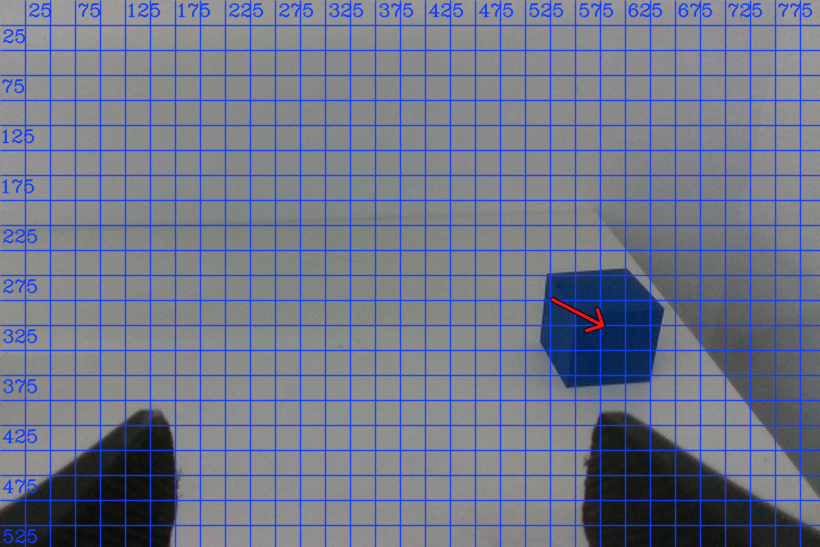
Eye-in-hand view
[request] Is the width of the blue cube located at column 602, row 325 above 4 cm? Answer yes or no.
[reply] yes
